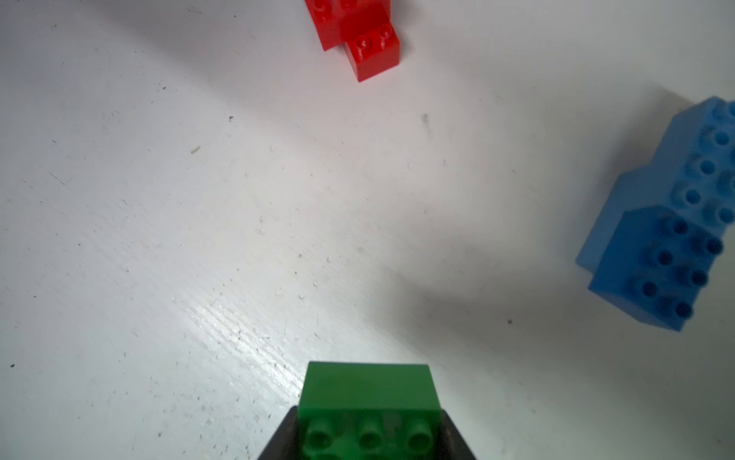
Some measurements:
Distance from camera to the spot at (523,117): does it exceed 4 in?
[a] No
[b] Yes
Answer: b
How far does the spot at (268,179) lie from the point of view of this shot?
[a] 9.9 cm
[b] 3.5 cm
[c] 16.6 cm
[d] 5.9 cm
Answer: c
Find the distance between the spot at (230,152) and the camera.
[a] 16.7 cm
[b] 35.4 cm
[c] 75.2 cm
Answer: a
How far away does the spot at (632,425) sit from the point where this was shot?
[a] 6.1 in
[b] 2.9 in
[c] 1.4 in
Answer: a
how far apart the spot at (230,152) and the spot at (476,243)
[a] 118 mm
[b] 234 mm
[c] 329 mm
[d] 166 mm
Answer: d
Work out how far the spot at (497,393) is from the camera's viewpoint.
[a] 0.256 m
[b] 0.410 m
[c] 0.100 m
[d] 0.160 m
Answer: d
